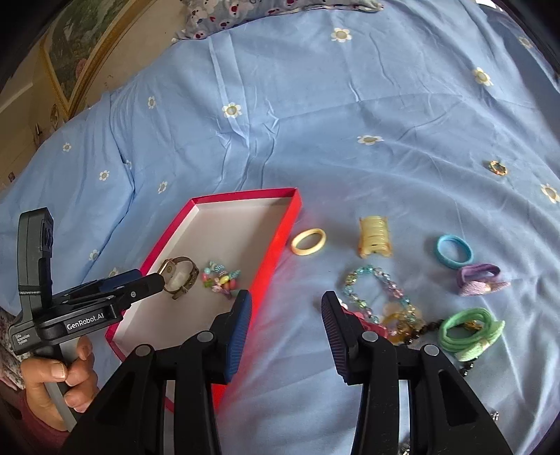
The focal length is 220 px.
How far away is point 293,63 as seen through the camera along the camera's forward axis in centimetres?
37.0

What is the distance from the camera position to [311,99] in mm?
393

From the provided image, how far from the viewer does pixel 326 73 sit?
36.0 cm

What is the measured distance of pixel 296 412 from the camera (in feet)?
0.388

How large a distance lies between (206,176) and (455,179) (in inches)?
20.34

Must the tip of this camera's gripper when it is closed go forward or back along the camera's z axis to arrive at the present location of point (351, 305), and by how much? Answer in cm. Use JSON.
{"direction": "forward", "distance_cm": 4.2}

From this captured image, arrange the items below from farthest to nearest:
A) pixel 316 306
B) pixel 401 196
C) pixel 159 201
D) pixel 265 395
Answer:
pixel 159 201 > pixel 401 196 > pixel 316 306 > pixel 265 395

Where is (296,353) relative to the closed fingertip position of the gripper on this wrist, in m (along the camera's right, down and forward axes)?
(0.009, 0.054, 0.026)

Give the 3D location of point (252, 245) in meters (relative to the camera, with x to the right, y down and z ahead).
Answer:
(-0.040, 0.007, 0.264)

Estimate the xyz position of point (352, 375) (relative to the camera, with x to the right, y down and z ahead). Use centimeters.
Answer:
(2.5, 4.9, 6.4)

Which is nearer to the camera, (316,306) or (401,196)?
(316,306)

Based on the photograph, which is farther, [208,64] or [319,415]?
[208,64]

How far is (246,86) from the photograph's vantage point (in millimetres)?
418

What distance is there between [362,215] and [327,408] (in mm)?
195

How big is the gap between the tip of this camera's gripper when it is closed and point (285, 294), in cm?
7.5

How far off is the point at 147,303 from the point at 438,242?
1.216 ft

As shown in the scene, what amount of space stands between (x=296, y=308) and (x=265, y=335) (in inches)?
1.46

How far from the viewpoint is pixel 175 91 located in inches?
17.47

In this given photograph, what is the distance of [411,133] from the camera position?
0.943ft

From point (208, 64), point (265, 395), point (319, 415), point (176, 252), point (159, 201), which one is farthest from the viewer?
point (159, 201)

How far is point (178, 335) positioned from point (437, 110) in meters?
0.545

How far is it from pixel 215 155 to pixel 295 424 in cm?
54.4

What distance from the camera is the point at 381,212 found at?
22.1cm

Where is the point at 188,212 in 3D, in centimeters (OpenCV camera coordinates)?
(-17.3, -4.8, 35.7)

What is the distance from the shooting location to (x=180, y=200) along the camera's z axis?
48.0cm

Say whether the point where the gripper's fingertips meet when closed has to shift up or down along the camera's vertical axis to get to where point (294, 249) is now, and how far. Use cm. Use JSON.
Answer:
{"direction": "up", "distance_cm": 2.6}
